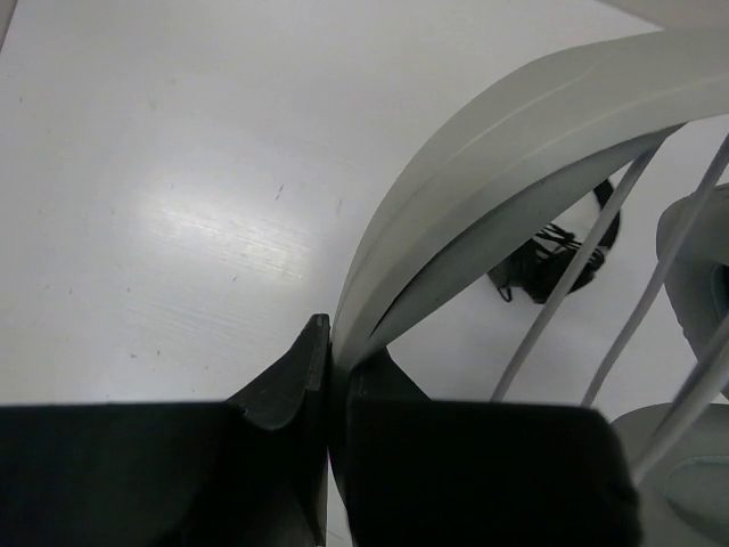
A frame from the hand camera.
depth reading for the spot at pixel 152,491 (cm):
3
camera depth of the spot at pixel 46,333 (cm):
46
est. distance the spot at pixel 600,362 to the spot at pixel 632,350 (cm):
4
